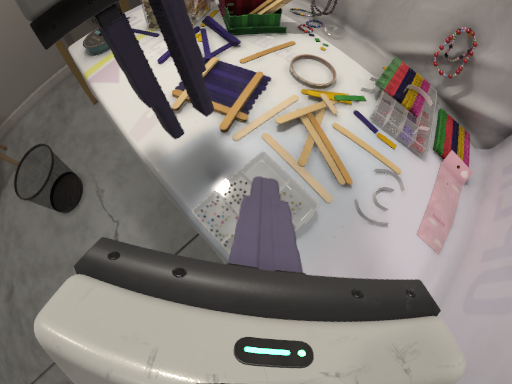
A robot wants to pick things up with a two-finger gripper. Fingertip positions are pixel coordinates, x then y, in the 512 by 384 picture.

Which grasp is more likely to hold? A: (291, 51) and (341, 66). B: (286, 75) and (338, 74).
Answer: B

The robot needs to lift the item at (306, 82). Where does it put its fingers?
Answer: [[285, 62], [340, 82]]

